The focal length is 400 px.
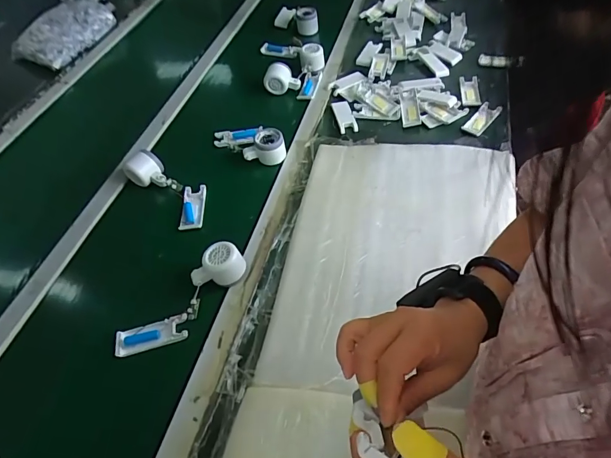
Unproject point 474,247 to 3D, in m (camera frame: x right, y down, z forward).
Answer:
(0.280, 0.030, 0.642)

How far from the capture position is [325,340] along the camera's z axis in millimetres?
580

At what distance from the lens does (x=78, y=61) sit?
1.172 m

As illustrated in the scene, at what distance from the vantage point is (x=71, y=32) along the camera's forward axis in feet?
3.754

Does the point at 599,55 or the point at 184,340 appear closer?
the point at 184,340

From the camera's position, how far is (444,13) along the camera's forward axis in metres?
1.177

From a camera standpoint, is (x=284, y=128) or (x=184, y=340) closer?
(x=184, y=340)

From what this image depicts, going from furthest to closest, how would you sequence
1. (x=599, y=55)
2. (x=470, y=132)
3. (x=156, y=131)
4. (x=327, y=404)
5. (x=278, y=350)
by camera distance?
(x=599, y=55) → (x=156, y=131) → (x=470, y=132) → (x=278, y=350) → (x=327, y=404)

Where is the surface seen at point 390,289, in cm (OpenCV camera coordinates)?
(13.5, 9.5, 62.3)

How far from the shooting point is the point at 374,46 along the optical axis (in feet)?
3.545

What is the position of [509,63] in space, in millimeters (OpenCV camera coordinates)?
(517, -420, 977)

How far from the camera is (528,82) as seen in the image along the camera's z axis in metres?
1.041

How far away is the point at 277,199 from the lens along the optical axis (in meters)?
0.775

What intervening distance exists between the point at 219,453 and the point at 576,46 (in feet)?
4.244

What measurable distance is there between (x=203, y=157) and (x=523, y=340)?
708mm

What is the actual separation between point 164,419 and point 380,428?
1.235 ft

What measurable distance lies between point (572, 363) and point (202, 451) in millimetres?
451

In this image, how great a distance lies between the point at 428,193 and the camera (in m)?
0.723

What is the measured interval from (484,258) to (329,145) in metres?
0.510

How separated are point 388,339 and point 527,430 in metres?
0.111

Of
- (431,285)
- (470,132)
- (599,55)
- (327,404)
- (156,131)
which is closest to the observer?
(431,285)

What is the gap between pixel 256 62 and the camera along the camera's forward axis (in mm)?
1123

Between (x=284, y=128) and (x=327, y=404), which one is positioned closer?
(x=327, y=404)
